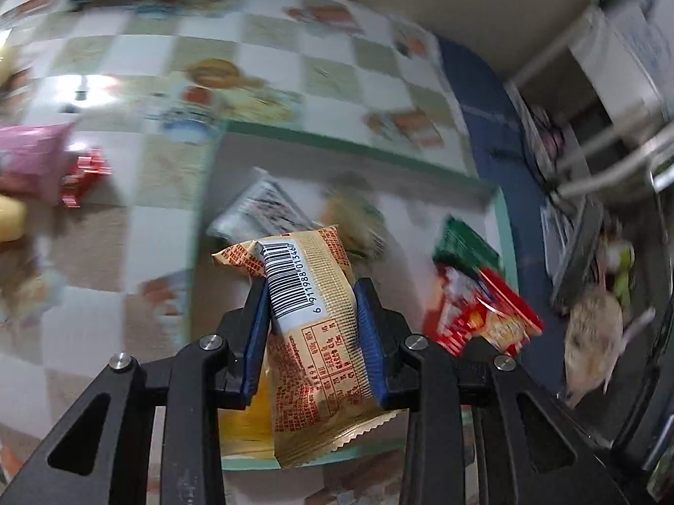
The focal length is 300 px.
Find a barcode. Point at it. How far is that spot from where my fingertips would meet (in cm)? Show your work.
Where the fingertips would meet: at (308, 287), depth ~ 13.1 cm
Barcode: at (292, 292), depth ~ 10.9 cm
Ahead = object depth - fingertip depth = 10.9 - 13.1 = -2.2 cm
Right of the fingertips ~ -0.6 cm
Down from the fingertips ~ -0.4 cm
Total distance = sqrt(ahead**2 + right**2 + down**2) = sqrt((-2.2)**2 + (-0.6)**2 + (-0.4)**2) = 2.3 cm
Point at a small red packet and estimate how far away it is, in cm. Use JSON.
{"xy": [483, 307], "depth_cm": 19.0}
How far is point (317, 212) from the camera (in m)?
0.233
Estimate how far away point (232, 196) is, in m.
0.212
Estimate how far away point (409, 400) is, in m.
0.063
